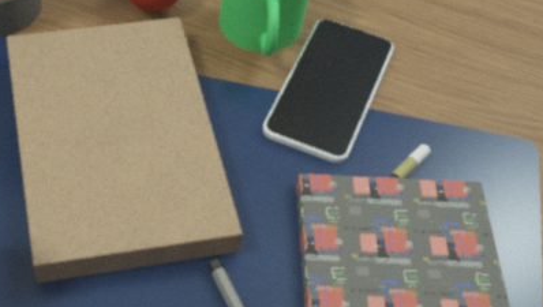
the pencil at (235, 306) to point (105, 224) straight line:
116 millimetres
depth reading for point (401, 178):
668 millimetres
point (268, 88) to the pencil at (235, 306) depth separation:
153 millimetres
distance camera to the box at (118, 150):
622 millimetres
